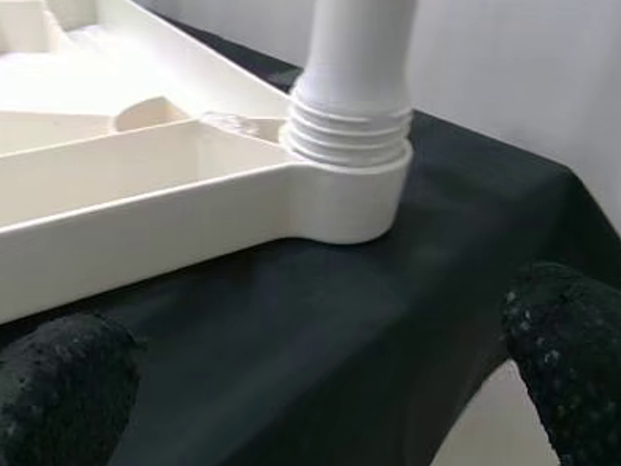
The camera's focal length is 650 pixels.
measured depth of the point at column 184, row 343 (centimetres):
23.7
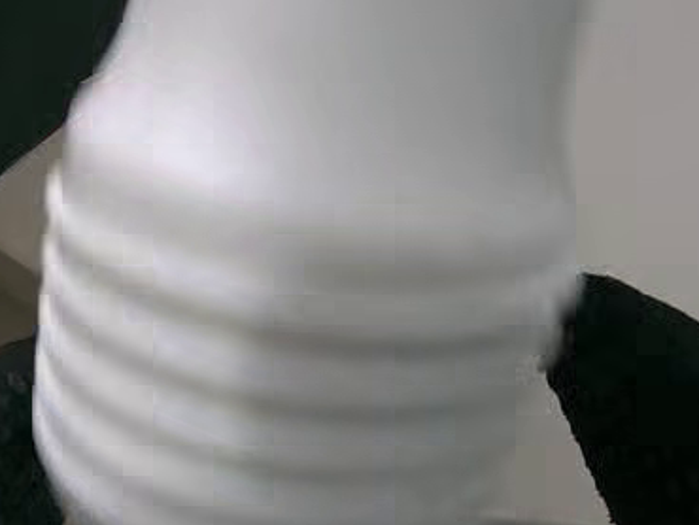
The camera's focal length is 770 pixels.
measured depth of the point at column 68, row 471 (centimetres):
7.1
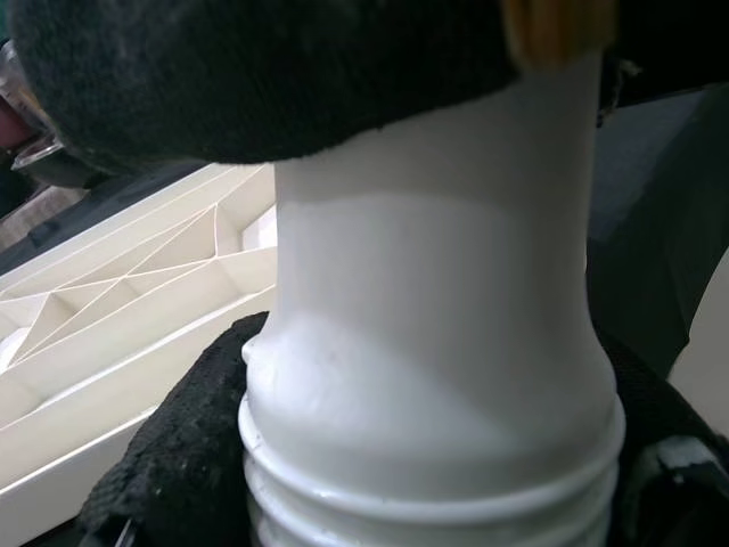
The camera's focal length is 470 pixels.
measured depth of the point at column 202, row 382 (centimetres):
6.7
